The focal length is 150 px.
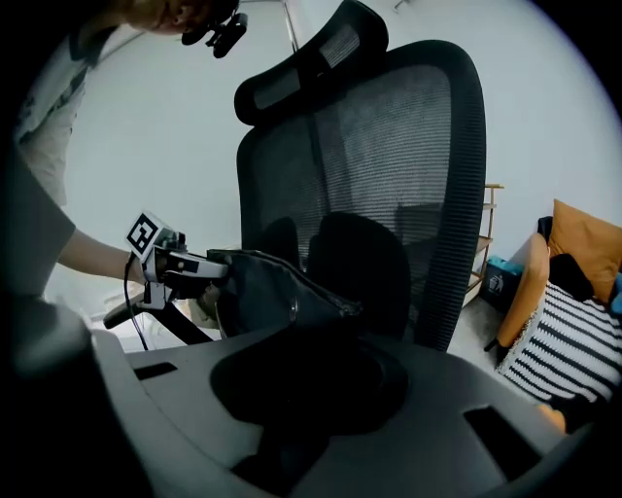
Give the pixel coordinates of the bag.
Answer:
(273, 293)

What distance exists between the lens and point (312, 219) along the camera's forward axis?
0.778 feet

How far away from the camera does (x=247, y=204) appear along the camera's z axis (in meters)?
0.371

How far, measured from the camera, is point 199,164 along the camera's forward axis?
23.78 inches

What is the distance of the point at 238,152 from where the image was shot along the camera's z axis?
14.76 inches
